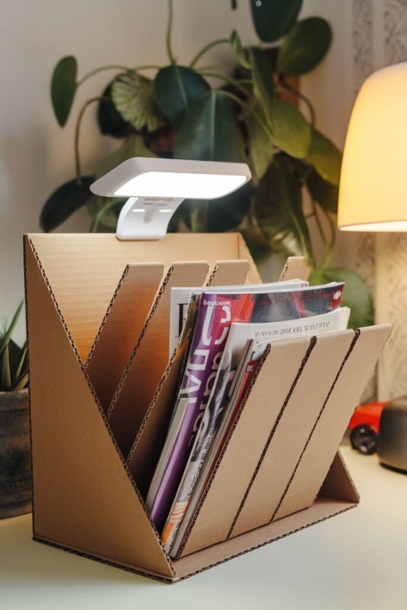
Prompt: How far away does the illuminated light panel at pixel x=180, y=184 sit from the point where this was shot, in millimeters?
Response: Roughly 1092mm.

